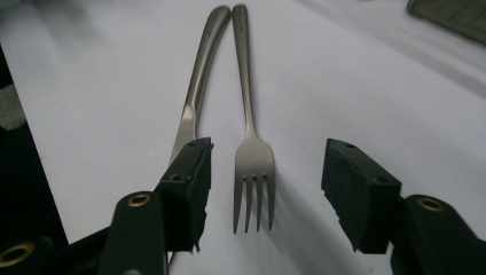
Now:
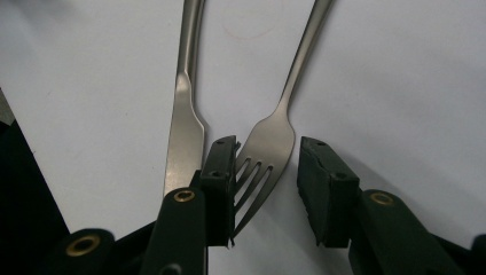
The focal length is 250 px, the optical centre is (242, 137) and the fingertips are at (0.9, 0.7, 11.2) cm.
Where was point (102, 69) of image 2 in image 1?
[118, 91]
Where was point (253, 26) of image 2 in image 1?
[254, 73]
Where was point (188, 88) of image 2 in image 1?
[193, 118]
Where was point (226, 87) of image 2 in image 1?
[225, 120]
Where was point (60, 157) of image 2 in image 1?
[66, 164]
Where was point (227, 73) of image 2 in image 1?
[228, 109]
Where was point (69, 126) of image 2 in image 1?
[79, 137]
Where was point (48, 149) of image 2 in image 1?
[56, 156]
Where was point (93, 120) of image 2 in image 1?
[103, 135]
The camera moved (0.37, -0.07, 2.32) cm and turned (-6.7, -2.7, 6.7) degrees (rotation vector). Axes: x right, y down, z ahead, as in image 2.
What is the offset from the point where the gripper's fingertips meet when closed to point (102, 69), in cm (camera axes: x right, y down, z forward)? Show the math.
Same point in image 1: (118, 91)
Lens distortion: small
With the camera's turn undone = (118, 91) rotated by (6.7, 2.7, -6.7) degrees = (123, 76)
Shift in x = 123 - 102 = 21 px
Pixels from centre = 123 - 242 = -119 px
Depth = (focal length * move right - pixels from centre * move ahead) / shift = (250 * 0.37 - (-119) * 2.32) / 21 = (92.5 - (-276.08)) / 21 = 368.58 / 21 = 17.6 cm
Right of the camera = (x - centre x) * depth / focal length = (102 - 242) * 17.6 / 250 = -9.9 cm
Down from the camera = (y - centre y) * depth / focal length = (69 - 137) * 17.6 / 250 = -4.8 cm
Offset = (right, down, depth) - fingertips = (-9.9, -4.8, 17.6) - (0.9, 0.7, 11.2) = (-10.8, -5.5, 6.4) cm
Between the fingers? no
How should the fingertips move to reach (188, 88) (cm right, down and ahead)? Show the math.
Same point in image 1: (193, 118)
Lens distortion: small
With the camera's turn undone = (193, 118) rotated by (6.7, 2.7, -6.7) degrees = (201, 94)
Shift in x = 201 - 188 = 13 px
Pixels from centre = 201 - 242 = -41 px
Depth = (focal length * move right - pixels from centre * move ahead) / shift = (250 * 0.37 - (-41) * 2.32) / 13 = (92.5 - (-95.12)) / 13 = 187.62 / 13 = 14.4 cm
Right of the camera = (x - centre x) * depth / focal length = (188 - 242) * 14.4 / 250 = -3.1 cm
Down from the camera = (y - centre y) * depth / focal length = (88 - 137) * 14.4 / 250 = -2.8 cm
Offset = (right, down, depth) - fingertips = (-3.1, -2.8, 14.4) - (0.9, 0.7, 11.2) = (-4.0, -3.5, 3.2) cm
Between the fingers? no
